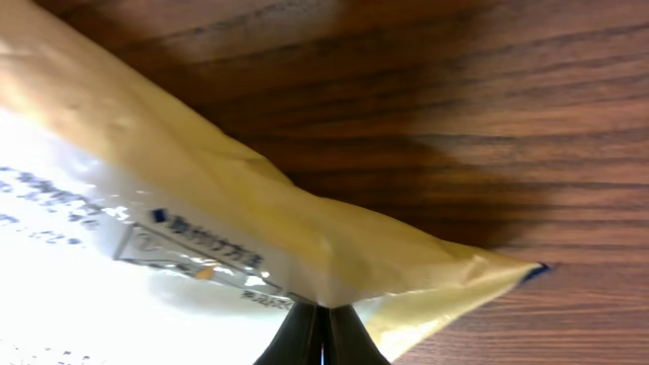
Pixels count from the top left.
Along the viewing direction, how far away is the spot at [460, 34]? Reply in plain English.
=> The spot at [460, 34] sits about 6.3 centimeters away.
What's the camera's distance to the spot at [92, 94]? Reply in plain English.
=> Maybe 6.7 centimeters.
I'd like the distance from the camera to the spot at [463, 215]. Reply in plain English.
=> I'd say 9.1 centimeters.
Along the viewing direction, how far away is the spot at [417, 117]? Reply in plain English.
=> The spot at [417, 117] sits about 7.5 centimeters away.
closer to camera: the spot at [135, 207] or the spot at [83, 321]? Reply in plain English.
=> Looks like the spot at [135, 207].
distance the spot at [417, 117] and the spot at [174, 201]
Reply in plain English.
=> Close to 5.9 centimeters.
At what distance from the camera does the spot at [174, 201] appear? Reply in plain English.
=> 7.6 centimeters or so.
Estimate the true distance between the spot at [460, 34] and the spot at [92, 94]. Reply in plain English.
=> 7.5 centimeters or so.
